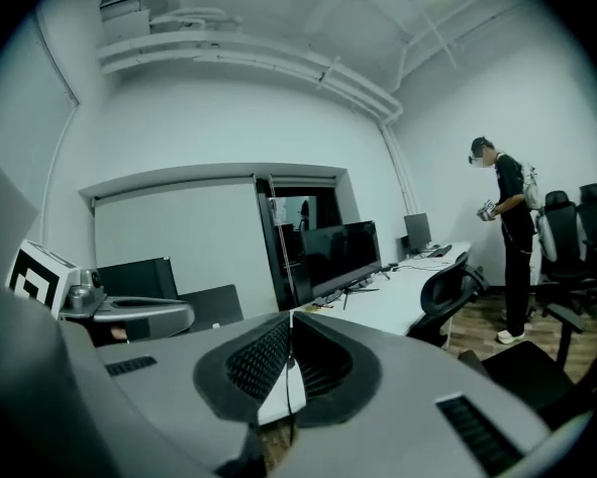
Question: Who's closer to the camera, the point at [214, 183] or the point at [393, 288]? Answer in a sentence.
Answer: The point at [393, 288] is closer.

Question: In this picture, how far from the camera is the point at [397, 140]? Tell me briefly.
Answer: 72.9 inches from the camera.

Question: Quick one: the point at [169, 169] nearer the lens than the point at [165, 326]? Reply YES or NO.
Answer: NO

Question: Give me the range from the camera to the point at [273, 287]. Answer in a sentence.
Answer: The depth is 43.2 inches.

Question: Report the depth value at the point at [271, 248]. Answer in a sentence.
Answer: The camera is 46.6 inches from the point at [271, 248].

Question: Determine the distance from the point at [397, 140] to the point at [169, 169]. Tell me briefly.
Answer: Looks like 108.5 inches.

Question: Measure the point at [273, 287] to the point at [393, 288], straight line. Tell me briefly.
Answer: About 32.5 inches.

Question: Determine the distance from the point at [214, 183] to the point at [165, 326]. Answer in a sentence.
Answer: The distance is about 44.8 inches.

